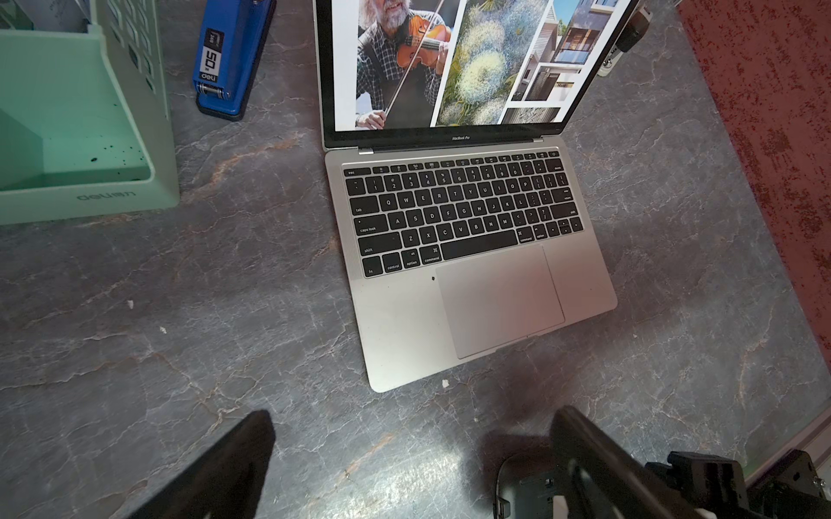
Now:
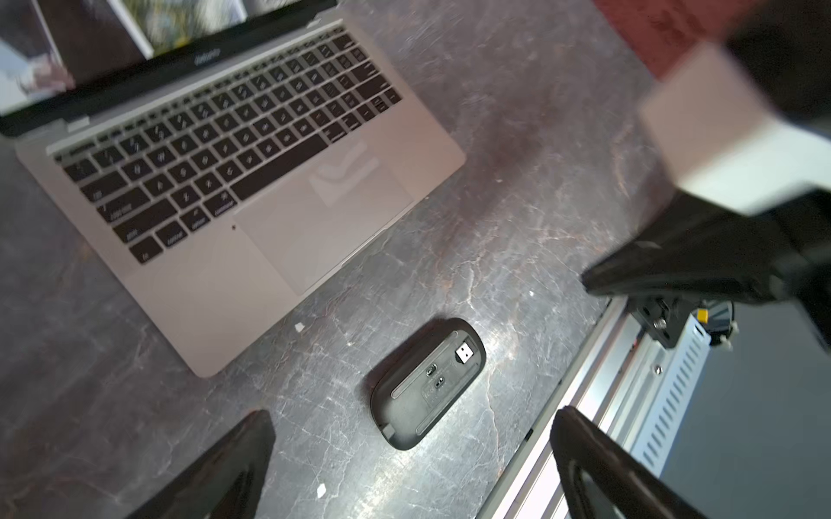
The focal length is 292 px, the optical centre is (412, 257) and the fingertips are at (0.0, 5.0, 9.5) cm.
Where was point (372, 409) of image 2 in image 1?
[482, 487]
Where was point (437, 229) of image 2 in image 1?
[573, 354]
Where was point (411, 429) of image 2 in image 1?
out of view
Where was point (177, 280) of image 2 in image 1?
[383, 302]
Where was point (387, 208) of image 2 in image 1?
[543, 318]
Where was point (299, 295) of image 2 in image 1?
[458, 359]
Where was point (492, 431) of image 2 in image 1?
out of view
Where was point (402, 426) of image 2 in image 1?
out of view
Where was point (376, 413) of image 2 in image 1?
[497, 490]
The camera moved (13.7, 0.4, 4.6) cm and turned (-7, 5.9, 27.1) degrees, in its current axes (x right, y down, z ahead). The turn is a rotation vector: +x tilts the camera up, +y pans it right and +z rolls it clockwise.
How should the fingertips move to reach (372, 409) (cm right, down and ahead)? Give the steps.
Same point in image 1: (482, 487)
Lens distortion: small
With the camera's turn undone = (482, 487) rotated by (7, -5.9, -27.1) degrees = (527, 386)
Parallax in x = 527 − 372 = 155 px
Pixels from centre = 527 − 412 = 115 px
Depth = (focal length × move right − pixels from centre × move ahead) ÷ parallax = (292 × 13.7 − 115 × 4.6) ÷ 155 = (4000.4 − 529) ÷ 155 = 3471.4 ÷ 155 = 22.4 cm
Right of the camera ≈ -3.0 cm
Down from the camera ≈ 10.9 cm
Offset = (right, down, depth) − fingertips = (-3.0, 10.9, 22.4) − (0.0, 5.0, 9.5) = (-3.0, 5.9, 12.9) cm
If I closed now, would that point be between the fingertips? no
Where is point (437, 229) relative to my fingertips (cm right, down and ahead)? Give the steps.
Same point in image 1: (573, 354)
Lens distortion: small
With the camera's turn undone = (573, 354) rotated by (7, -5.9, -27.1) degrees = (551, 242)
Parallax in x = 551 − 437 = 114 px
Pixels from centre = 551 − 412 = 139 px
Depth = (focal length × move right − pixels from centre × move ahead) ÷ parallax = (292 × 13.7 − 139 × 4.6) ÷ 114 = (4000.4 − 639.4) ÷ 114 = 3361 ÷ 114 = 29.5 cm
Right of the camera = (x − centre x) × depth ÷ focal length = (437 − 412) × 29.5 ÷ 292 = 2.5 cm
Down from the camera = (y − centre y) × depth ÷ focal length = (229 − 257) × 29.5 ÷ 292 = -2.8 cm
Offset = (right, down, depth) − fingertips = (2.5, -2.8, 29.5) − (0.0, 5.0, 9.5) = (2.5, -7.8, 20.0) cm
If I closed now, would that point be between the fingertips? no
